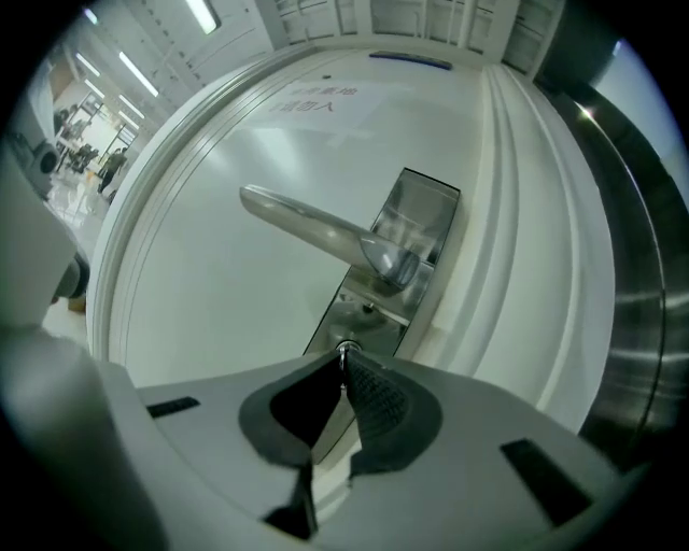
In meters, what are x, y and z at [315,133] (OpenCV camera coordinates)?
(-0.044, -0.212, 0.202)

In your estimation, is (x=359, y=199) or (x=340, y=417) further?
(x=359, y=199)

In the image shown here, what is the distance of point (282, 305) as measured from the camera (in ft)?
0.484

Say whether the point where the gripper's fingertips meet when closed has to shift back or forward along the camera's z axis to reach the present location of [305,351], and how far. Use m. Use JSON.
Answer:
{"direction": "forward", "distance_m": 0.025}

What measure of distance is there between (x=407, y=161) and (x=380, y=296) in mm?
162

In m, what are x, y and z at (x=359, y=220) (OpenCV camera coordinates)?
(0.014, -0.052, 0.155)

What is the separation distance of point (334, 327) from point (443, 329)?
8.2 centimetres

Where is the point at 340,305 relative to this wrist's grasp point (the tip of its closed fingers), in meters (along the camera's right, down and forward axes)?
(0.004, -0.027, 0.023)

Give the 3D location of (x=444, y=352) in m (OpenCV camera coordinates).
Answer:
(0.066, 0.053, 0.093)

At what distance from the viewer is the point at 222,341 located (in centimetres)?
14.9

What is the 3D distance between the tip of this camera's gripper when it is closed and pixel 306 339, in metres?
0.041

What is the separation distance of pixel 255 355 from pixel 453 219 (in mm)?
233

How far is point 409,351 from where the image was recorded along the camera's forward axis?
4.40 inches

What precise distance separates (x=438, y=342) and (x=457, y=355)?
15 millimetres

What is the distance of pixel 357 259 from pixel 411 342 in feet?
0.263

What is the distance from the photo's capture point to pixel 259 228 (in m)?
0.173

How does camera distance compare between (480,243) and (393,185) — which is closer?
(480,243)

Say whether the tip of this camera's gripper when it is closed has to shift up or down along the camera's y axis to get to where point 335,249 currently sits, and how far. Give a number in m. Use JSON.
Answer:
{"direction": "up", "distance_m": 0.066}

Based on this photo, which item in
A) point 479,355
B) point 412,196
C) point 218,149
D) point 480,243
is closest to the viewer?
point 479,355

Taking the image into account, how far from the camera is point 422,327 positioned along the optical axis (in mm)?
114

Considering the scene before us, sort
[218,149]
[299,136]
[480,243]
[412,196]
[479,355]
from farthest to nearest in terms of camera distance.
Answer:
[218,149]
[299,136]
[412,196]
[480,243]
[479,355]

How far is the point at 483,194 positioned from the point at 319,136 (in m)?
0.229

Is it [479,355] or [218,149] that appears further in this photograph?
[218,149]

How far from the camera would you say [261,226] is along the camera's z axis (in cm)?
17.4

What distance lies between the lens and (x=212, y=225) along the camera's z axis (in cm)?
19.2

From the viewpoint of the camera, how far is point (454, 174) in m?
0.151

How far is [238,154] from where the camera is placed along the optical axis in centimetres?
22.6
